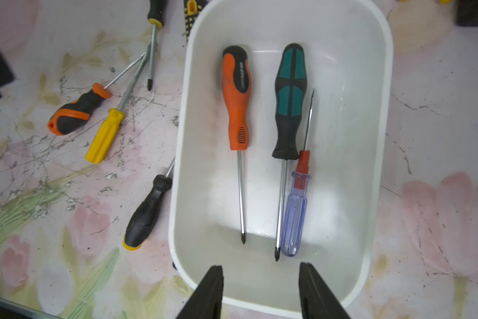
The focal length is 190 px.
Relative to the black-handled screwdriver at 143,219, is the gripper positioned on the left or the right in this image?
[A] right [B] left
A
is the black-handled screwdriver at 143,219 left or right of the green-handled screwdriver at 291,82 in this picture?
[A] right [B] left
B
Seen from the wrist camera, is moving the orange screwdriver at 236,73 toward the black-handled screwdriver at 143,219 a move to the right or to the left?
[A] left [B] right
A
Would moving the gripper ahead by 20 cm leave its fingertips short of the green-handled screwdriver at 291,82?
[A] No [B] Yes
A
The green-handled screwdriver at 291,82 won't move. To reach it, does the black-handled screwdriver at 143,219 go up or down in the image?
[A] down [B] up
B
